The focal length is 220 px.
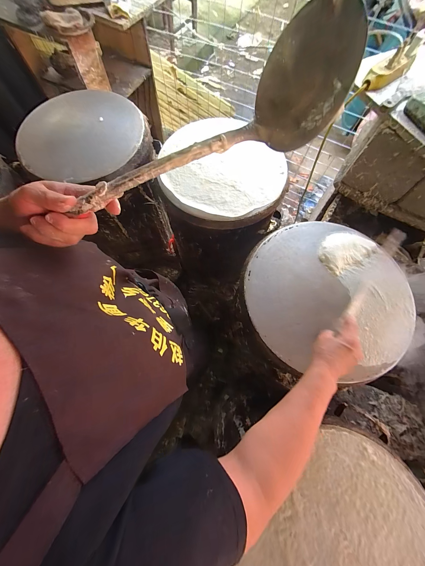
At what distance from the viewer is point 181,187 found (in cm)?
58.4

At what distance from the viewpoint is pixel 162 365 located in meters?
0.269

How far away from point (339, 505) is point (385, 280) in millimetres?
445

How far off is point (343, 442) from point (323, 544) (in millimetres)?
148

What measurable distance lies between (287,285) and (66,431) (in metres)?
0.458

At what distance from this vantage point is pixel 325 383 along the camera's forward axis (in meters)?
0.353

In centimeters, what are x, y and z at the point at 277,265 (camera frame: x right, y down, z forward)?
(15.7, -4.7, 52.3)

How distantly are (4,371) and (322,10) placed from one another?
341 millimetres

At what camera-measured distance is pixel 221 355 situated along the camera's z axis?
4.238ft

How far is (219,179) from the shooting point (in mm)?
586

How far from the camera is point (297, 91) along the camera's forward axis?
0.583ft

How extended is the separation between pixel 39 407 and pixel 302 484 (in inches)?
17.75

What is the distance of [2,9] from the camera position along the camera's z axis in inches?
25.91

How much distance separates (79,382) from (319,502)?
455 mm

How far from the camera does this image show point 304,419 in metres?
0.319

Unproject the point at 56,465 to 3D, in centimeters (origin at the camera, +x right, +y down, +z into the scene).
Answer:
(-10.7, 12.4, 15.4)

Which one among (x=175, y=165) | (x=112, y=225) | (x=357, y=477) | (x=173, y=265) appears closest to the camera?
(x=175, y=165)

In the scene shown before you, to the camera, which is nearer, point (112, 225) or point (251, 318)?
point (251, 318)

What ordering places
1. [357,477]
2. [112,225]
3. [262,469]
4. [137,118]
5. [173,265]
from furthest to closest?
[173,265], [112,225], [137,118], [357,477], [262,469]

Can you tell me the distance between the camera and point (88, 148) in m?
0.669

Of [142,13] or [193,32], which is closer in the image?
[142,13]

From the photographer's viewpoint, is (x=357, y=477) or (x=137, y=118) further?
(x=137, y=118)

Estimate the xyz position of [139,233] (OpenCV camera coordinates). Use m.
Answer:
(-0.316, -0.222, 0.920)
